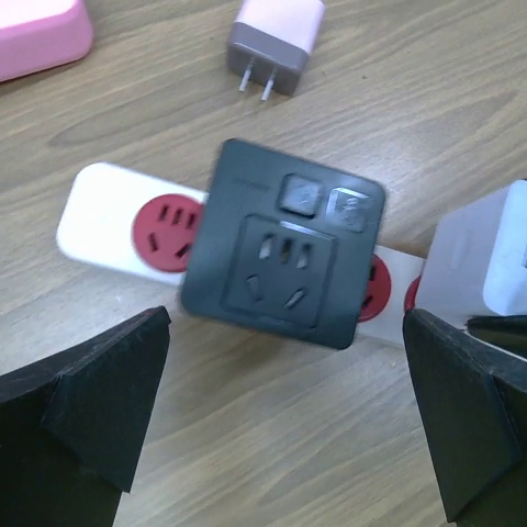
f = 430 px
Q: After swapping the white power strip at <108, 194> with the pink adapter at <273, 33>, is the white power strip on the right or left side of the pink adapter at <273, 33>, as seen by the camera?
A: right
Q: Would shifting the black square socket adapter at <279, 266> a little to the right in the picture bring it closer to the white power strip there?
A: no
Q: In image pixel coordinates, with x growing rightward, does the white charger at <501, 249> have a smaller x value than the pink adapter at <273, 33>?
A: no
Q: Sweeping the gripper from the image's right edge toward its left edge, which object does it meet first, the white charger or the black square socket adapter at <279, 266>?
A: the white charger
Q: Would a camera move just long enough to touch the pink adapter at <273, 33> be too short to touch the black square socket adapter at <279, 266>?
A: no
